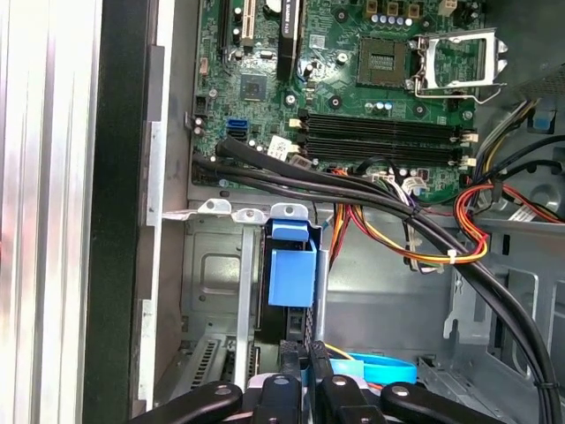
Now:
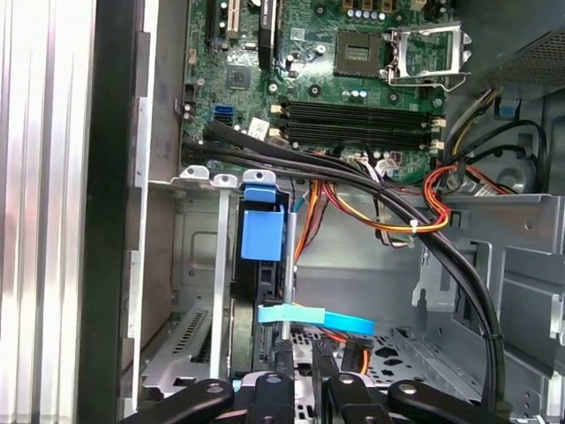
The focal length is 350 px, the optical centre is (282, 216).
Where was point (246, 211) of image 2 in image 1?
[274, 251]
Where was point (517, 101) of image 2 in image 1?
[552, 112]
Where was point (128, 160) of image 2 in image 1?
[139, 196]
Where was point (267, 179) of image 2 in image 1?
[298, 214]
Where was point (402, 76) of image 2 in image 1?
[429, 87]
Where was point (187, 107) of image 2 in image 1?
[198, 121]
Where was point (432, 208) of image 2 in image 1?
[466, 232]
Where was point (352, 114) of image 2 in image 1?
[376, 128]
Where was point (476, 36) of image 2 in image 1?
[512, 44]
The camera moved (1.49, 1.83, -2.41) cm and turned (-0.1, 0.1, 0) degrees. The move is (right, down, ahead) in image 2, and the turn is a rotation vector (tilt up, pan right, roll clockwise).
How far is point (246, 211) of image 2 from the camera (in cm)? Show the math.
Same point in image 1: (274, 251)
Lens distortion: small
Corrected for the turn = (274, 251) rotated by (0.1, -0.1, 0) degrees = (273, 250)
Parallax in y = 250 - 211 = 39 px
Pixels from centre = 250 - 216 = 34 px
Depth = (focal length * move down - pixels from centre * move ahead) / parallax = (350 * 1.83 - 34 * (-2.41)) / 39 = (640.5 - (-81.94)) / 39 = 722.44 / 39 = 18.5 cm
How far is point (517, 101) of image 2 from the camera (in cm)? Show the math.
Same point in image 1: (552, 112)
Lens distortion: small
Corrected for the turn = (552, 112) rotated by (0.1, -0.1, 0) degrees = (551, 111)
Parallax in x = 551 - 517 = 34 px
Pixels from centre = 551 - 282 = 269 px
Depth = (focal length * move right - pixels from centre * move ahead) / parallax = (350 * 1.49 - 269 * (-2.41)) / 34 = (521.5 - (-648.29)) / 34 = 1169.79 / 34 = 34.4 cm
